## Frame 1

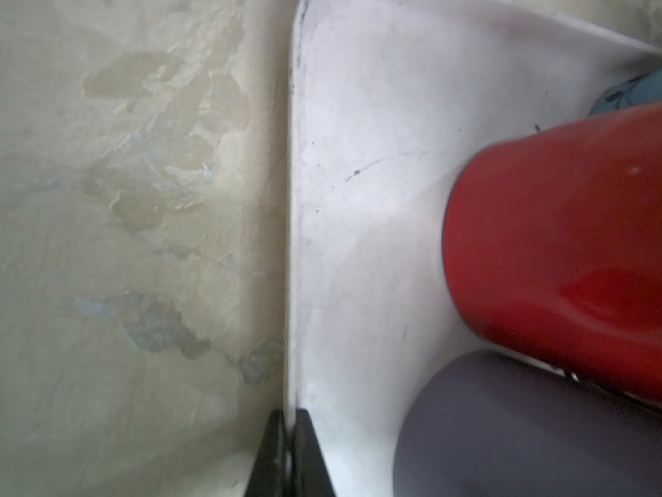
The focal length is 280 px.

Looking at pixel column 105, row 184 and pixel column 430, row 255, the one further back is pixel column 430, row 255.
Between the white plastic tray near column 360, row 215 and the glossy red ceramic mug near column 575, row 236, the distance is 6 centimeters.
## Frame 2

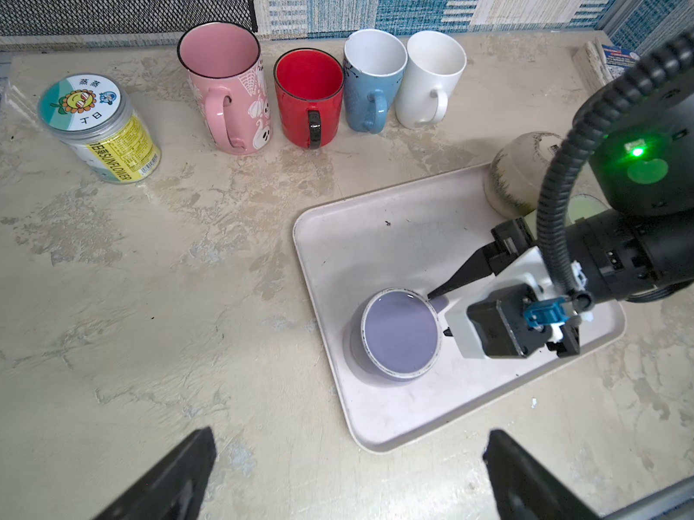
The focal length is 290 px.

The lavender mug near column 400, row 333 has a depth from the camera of 26 centimeters.
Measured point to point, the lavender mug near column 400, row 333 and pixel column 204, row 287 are 23 centimeters apart.
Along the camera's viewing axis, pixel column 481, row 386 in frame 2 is 33 centimeters out.
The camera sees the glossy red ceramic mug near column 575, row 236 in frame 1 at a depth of 9 centimeters.
